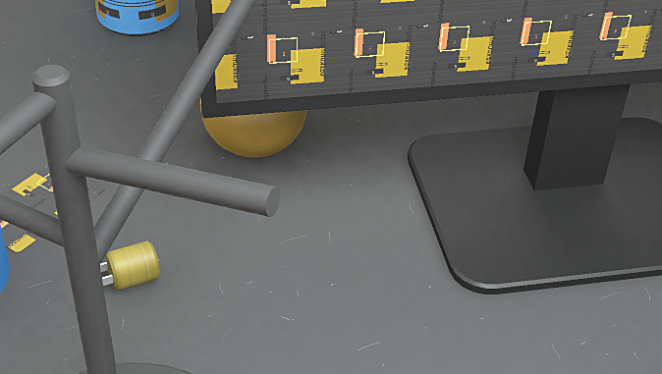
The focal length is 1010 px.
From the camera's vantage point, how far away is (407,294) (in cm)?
68.0

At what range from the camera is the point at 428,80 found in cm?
65.5

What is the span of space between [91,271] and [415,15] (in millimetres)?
272

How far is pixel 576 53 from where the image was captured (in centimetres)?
66.3

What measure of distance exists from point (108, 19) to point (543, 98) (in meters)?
0.40

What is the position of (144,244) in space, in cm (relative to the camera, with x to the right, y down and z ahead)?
(-12.2, 3.8, 67.0)

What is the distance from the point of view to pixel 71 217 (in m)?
0.43

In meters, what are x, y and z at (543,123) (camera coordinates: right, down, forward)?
(0.152, -0.046, 0.721)

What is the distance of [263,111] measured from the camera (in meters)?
0.65

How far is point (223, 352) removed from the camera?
63.7cm

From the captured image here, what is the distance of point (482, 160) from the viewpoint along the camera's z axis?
77.7 cm

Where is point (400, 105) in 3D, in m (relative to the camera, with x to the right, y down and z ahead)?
(0.058, -0.068, 0.845)

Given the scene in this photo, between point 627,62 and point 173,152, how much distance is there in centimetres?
34.4

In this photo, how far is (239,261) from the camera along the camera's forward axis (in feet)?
2.29

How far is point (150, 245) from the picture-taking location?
2.195ft

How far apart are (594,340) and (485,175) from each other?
0.16 m
